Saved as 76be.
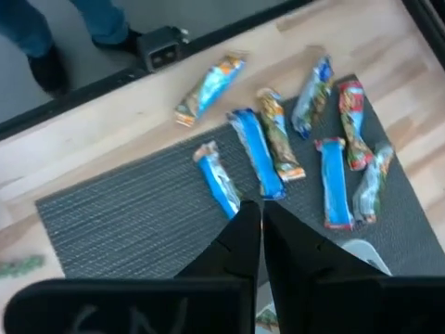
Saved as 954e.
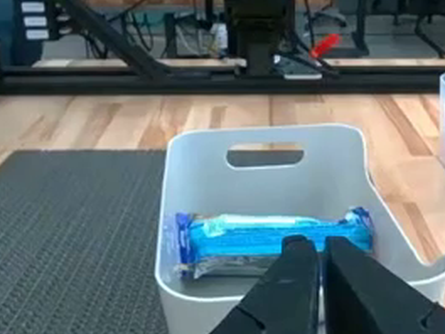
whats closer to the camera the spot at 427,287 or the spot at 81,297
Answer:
the spot at 427,287
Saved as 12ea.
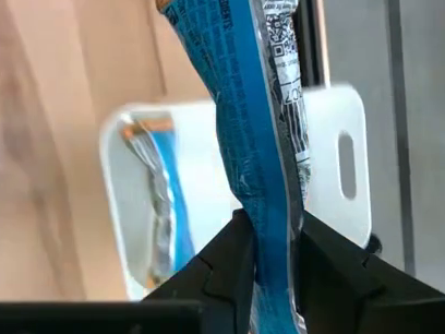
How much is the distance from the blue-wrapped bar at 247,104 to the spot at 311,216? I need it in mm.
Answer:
40 millimetres
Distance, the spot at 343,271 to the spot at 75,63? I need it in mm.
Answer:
255 millimetres
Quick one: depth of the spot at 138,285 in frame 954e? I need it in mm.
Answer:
371 millimetres
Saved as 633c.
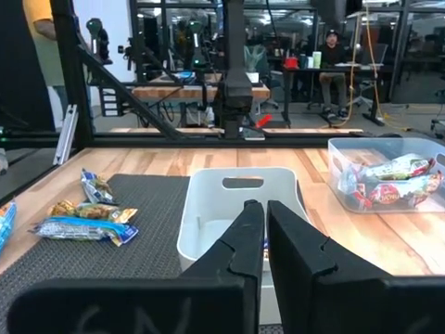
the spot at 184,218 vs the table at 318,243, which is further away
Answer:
the spot at 184,218
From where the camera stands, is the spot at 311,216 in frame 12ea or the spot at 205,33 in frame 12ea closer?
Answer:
the spot at 205,33 in frame 12ea
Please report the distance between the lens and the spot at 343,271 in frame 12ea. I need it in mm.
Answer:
68 millimetres
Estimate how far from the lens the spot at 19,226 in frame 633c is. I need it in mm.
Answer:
441 millimetres
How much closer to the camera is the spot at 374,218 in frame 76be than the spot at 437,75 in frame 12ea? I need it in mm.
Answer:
1215 millimetres
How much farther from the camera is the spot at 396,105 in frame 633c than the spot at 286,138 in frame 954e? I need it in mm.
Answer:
3632 millimetres
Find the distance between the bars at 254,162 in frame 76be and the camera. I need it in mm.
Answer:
396 millimetres
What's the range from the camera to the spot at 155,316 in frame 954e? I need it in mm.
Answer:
342 millimetres
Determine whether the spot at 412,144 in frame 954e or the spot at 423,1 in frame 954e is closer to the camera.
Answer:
the spot at 412,144 in frame 954e
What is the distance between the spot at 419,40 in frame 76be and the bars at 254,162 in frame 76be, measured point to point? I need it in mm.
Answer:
378 millimetres
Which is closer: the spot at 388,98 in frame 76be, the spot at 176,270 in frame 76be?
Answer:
the spot at 176,270 in frame 76be
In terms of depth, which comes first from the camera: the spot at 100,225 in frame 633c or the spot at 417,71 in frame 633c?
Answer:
the spot at 100,225 in frame 633c
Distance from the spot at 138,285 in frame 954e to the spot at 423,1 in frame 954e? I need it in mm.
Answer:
3589 millimetres
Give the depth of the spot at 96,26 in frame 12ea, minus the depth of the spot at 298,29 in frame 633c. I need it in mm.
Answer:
-3262 millimetres
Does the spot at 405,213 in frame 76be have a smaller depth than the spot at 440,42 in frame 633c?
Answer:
yes
